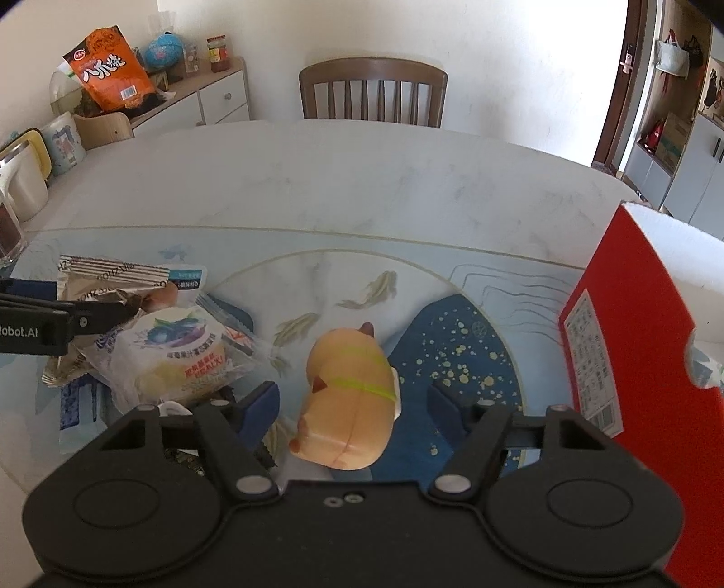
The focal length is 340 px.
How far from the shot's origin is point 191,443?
2.87 inches

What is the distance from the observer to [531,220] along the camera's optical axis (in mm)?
307

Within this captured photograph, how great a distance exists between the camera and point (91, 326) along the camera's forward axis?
0.144m

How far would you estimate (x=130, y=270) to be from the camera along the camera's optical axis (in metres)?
0.204

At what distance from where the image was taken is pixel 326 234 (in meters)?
0.289

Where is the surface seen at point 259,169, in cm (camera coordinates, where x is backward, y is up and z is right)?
(-37.6, 17.0, -11.6)

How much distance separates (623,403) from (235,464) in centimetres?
17.8

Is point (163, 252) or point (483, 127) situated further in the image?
point (483, 127)

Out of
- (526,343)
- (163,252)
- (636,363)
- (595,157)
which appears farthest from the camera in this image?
(595,157)

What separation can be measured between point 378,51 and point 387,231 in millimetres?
933

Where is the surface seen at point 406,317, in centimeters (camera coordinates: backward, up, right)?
(-22.9, -0.6, 3.6)

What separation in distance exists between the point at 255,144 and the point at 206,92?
592mm

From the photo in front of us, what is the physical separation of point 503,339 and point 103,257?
15.09 inches

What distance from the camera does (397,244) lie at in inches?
10.98

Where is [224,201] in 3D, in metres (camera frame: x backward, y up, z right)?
(-0.333, 0.116, -0.140)

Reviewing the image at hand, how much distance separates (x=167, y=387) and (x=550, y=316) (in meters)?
0.257

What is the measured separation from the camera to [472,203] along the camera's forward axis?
0.323 meters

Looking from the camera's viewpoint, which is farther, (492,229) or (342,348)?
(492,229)

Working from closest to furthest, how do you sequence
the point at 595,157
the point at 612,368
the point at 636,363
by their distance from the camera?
the point at 636,363, the point at 612,368, the point at 595,157

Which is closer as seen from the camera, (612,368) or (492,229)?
(612,368)

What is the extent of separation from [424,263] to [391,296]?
1.78 inches

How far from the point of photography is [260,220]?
0.305 metres

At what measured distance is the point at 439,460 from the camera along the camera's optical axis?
0.166m
